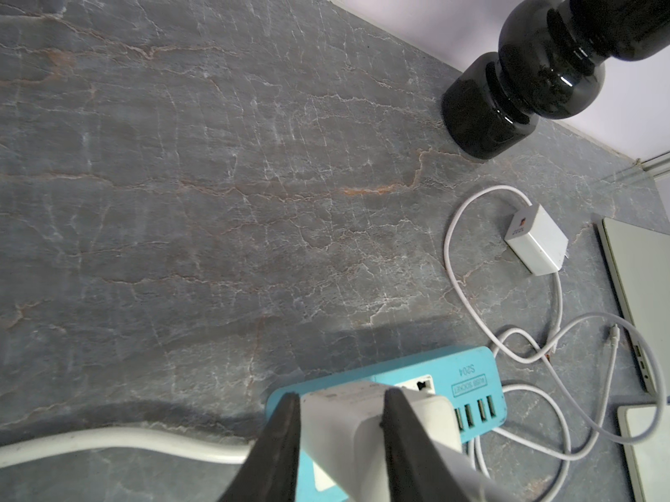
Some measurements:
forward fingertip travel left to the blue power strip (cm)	7.0
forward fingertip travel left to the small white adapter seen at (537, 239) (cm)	18.8
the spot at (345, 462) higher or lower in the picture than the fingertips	lower
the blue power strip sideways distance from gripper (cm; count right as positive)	8.0
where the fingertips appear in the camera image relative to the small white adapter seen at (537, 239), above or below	below
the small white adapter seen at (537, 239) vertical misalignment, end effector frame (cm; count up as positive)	-3.1
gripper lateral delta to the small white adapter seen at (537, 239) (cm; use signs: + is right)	19.9
